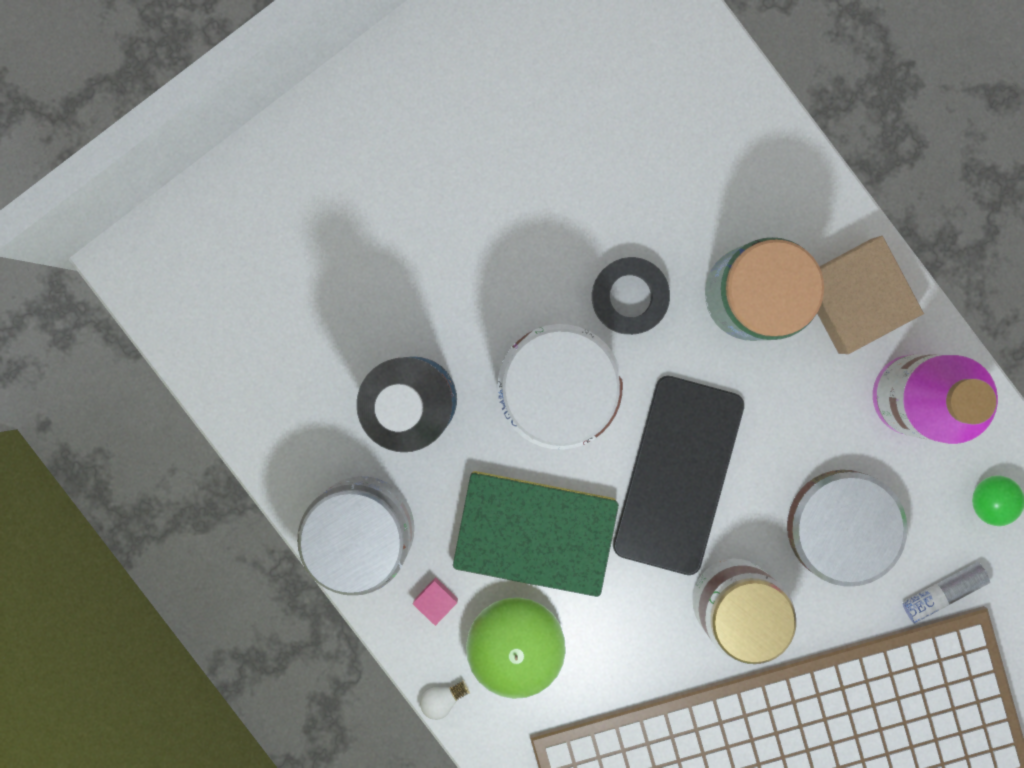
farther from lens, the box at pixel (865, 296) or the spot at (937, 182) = The spot at (937, 182)
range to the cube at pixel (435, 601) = 1.25 meters
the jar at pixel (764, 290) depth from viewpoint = 1.15 meters
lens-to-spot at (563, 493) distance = 1.25 meters
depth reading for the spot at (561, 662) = 1.23 meters
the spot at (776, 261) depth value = 1.15 meters
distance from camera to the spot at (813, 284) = 1.15 meters
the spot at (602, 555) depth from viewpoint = 1.25 meters
